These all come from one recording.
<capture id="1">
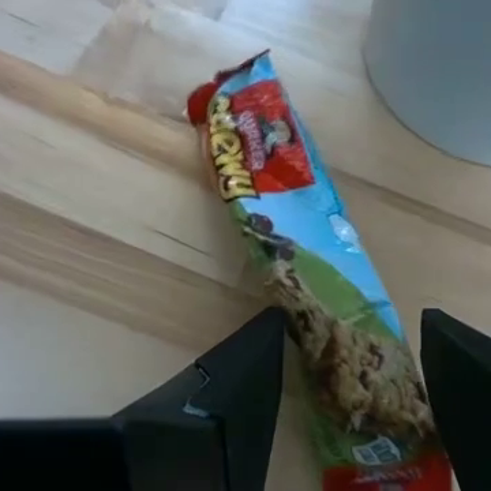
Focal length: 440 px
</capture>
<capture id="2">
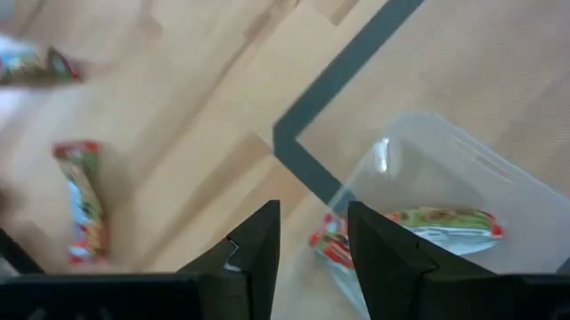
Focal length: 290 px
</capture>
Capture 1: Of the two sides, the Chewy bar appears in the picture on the right.
